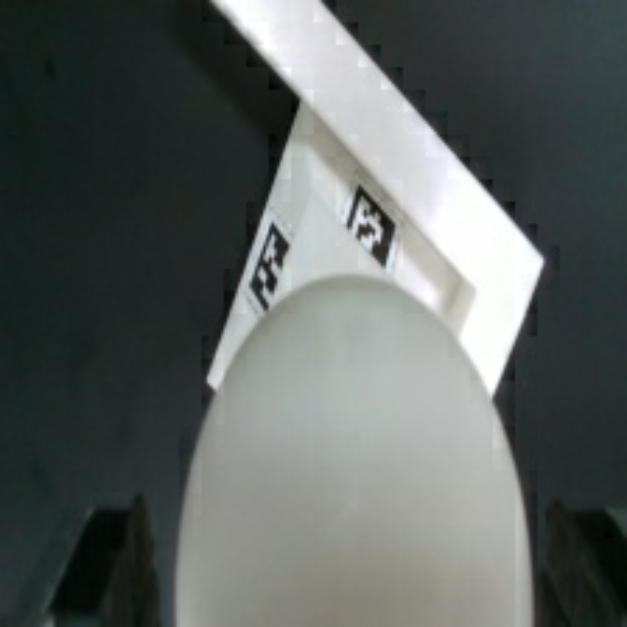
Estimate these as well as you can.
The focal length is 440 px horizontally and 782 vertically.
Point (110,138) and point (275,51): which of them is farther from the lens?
Point (110,138).

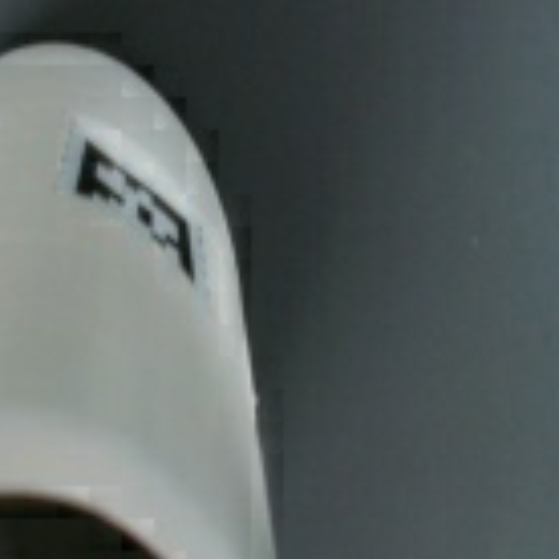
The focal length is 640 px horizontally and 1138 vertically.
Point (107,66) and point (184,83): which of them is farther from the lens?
Point (184,83).

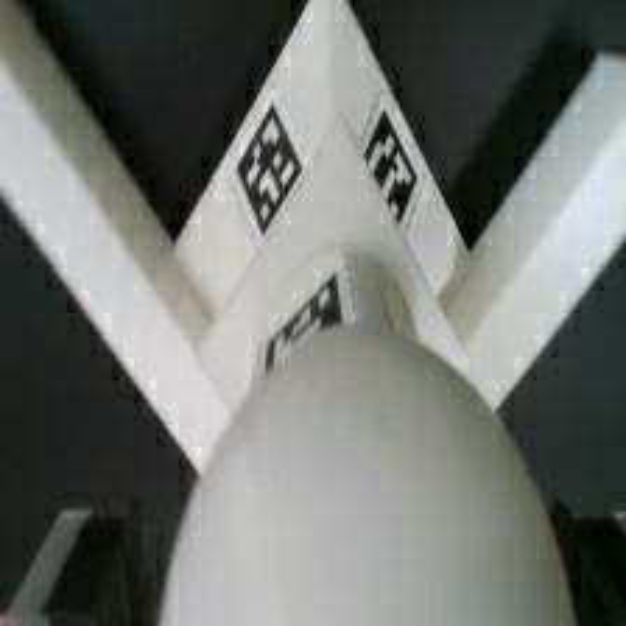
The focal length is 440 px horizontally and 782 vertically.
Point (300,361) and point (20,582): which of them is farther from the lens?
Point (20,582).

